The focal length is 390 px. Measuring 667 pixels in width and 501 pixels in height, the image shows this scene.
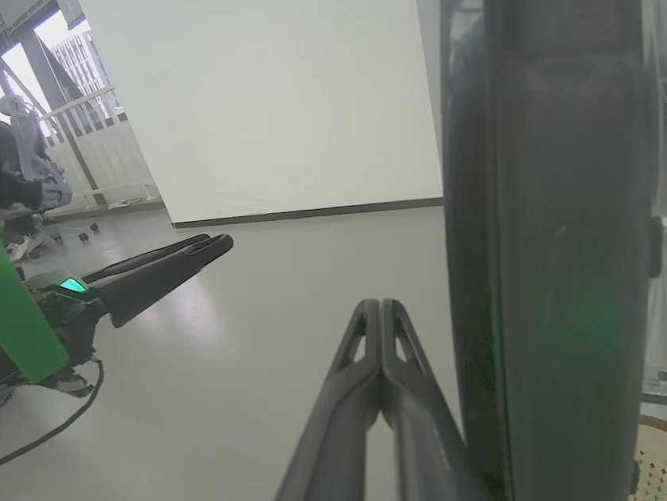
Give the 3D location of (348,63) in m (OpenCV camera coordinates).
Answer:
(0.061, -0.803, 1.738)

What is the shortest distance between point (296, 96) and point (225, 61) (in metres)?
0.40

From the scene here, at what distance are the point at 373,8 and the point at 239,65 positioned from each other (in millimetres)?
710

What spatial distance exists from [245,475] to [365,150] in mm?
1478

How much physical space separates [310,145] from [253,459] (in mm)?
1545

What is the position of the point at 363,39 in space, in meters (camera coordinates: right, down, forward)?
(0.122, -0.871, 1.670)

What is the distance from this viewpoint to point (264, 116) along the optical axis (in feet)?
6.68

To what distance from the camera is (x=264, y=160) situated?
2.14 metres

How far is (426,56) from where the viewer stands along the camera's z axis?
1.56 meters

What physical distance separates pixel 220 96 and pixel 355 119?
0.74 m

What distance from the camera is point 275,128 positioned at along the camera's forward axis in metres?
2.04

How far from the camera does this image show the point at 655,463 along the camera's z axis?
399 millimetres

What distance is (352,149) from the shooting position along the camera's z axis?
6.201 ft

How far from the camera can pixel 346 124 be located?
6.092 feet

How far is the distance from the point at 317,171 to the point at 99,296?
1.84m

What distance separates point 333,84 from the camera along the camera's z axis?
5.931 feet

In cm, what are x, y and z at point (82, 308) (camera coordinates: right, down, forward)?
(-14.2, 3.3, 22.9)

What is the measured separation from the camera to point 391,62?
1649 millimetres
